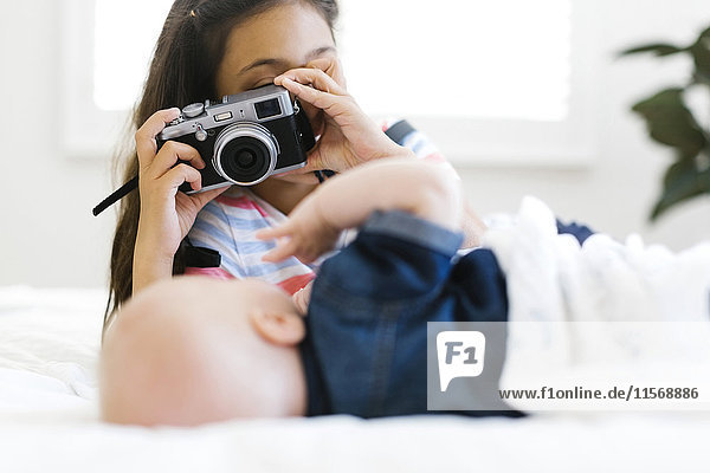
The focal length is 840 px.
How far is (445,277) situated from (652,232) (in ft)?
6.73

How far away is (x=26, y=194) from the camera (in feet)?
7.57

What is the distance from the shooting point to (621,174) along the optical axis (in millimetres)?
2482

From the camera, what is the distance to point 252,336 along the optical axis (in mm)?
533

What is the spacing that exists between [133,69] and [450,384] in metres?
1.99

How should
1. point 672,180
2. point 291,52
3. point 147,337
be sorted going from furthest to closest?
point 672,180 → point 291,52 → point 147,337

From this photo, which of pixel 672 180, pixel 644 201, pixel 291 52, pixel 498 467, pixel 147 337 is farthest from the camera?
pixel 644 201

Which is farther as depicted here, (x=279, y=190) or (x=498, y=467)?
(x=279, y=190)

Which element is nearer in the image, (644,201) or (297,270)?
(297,270)

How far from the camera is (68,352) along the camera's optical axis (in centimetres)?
106

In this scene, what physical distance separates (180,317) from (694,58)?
1.94m

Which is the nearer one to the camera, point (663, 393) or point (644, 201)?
point (663, 393)

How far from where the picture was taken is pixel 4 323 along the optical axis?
120cm

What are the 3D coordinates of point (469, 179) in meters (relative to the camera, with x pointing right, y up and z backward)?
(0.33, 0.17, -2.43)

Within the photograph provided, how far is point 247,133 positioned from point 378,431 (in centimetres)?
60

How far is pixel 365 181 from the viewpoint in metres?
0.57

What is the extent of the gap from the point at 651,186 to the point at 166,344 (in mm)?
2230

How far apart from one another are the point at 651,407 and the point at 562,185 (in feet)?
6.53

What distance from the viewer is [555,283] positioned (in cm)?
57

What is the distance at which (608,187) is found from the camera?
8.14ft

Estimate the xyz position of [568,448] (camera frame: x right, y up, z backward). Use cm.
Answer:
(11, -11, -42)

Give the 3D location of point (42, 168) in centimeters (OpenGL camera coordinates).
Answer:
(-85, 19, -229)

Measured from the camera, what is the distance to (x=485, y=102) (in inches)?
96.5
